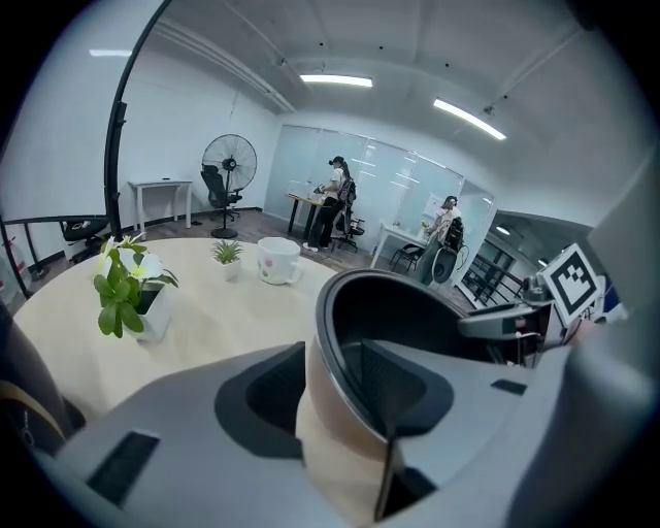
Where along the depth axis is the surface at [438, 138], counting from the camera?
around 2.35 metres

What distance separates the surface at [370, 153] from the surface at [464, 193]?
around 2.39 metres

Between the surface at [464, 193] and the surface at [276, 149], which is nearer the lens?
the surface at [464, 193]

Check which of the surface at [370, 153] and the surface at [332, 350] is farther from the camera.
the surface at [370, 153]

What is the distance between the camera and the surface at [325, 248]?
around 2.89 metres

